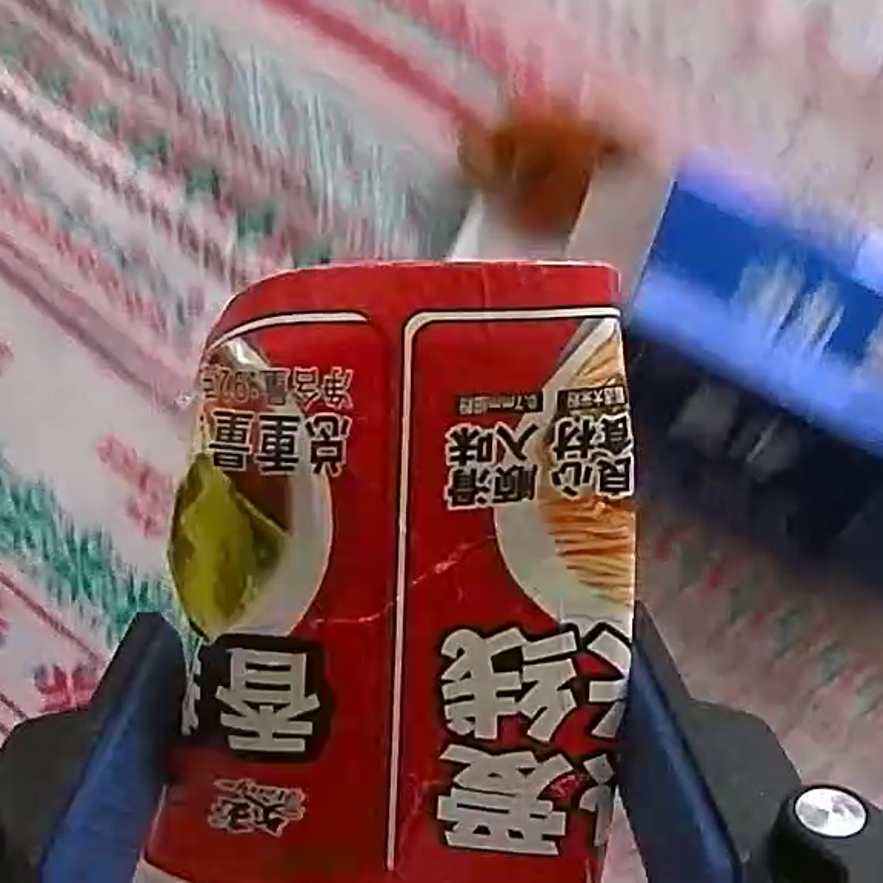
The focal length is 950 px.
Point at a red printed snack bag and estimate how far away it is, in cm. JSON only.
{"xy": [403, 545], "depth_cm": 10.0}
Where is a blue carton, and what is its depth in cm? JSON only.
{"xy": [813, 371], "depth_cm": 20.2}
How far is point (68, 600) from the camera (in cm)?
19.7
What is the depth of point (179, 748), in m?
0.102
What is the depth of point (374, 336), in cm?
10.1
